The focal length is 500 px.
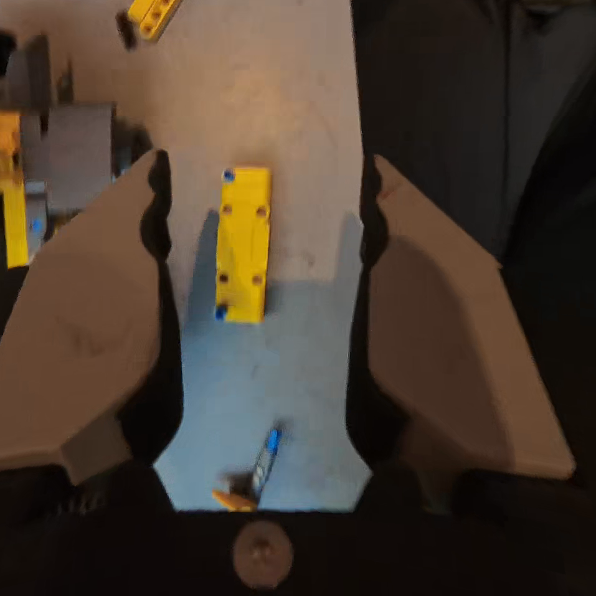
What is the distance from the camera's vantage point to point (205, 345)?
24.9 cm

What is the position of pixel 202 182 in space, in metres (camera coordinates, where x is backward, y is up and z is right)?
(-0.234, 0.058, -0.047)

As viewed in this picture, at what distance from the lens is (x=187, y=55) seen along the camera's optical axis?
0.222m

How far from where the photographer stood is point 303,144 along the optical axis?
233mm

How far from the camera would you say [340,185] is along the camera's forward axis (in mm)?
238

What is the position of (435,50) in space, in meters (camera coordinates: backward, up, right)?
(-0.319, 0.169, 0.093)

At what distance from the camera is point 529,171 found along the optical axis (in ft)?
1.079

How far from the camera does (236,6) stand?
0.719 ft

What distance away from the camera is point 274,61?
22.5 cm

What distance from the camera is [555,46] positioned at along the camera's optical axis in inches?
12.15

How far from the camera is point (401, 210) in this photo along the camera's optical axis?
0.347ft

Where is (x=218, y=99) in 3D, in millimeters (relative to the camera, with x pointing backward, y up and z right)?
(-227, 98, -39)
